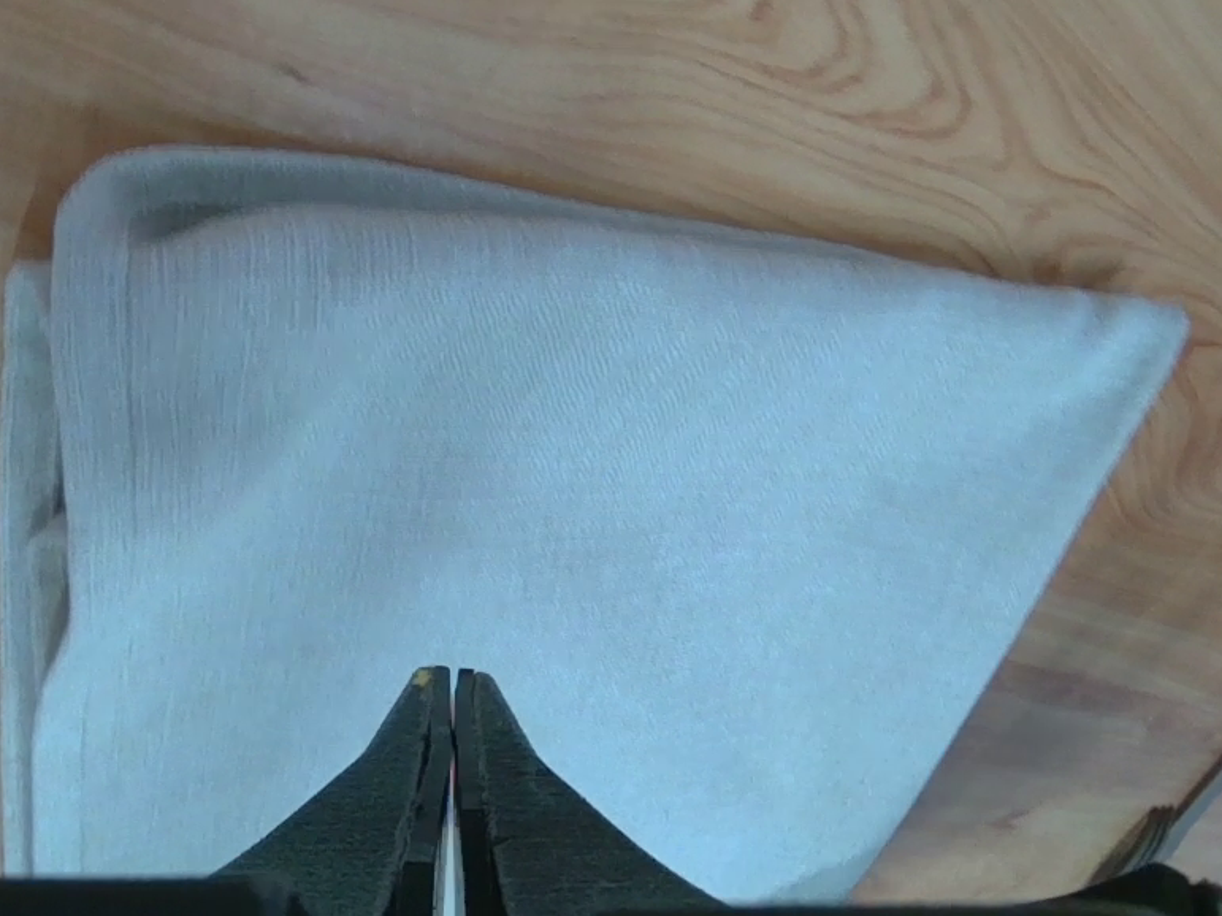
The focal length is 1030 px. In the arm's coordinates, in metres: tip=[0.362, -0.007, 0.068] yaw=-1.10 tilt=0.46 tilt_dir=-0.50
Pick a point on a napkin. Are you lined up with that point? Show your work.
Napkin: at (572, 436)
Going straight down, the gripper lands at: (338, 496)
Gap right in the picture ~ 0.049 m
Gap up in the picture ~ 0.003 m
Picture right, in the arm's axes = (cos(yaw), sin(yaw)) = (cos(-1.10), sin(-1.10)) = (0.454, -0.891)
Picture up, in the arm's axes = (-sin(yaw), cos(yaw)) = (0.891, 0.454)
Move = gap right * picture right + gap up * picture up = 0.049 * (0.454, -0.891) + 0.003 * (0.891, 0.454) = (0.025, -0.042) m
Target = tip + move = (0.362, -0.007) + (0.025, -0.042) = (0.387, -0.049) m
Distance to move = sqrt(0.025**2 + (-0.042)**2) = 0.049 m
Lined up (within 0.02 m)? 0.049 >= 0.02, so no
